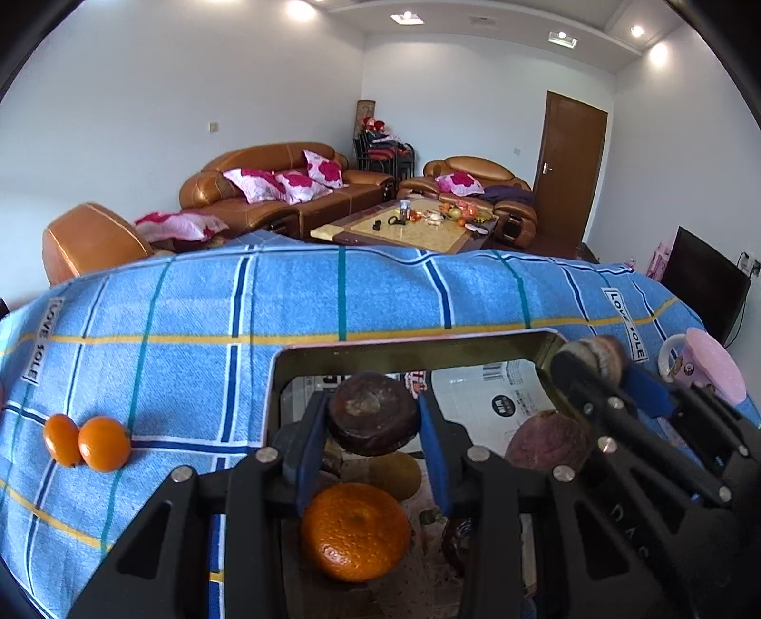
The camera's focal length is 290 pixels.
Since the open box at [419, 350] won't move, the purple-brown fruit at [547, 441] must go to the left in the image to meet it.
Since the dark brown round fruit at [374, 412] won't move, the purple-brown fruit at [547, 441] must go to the left in the image to meet it.
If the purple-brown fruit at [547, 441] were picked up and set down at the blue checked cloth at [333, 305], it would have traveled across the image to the left.
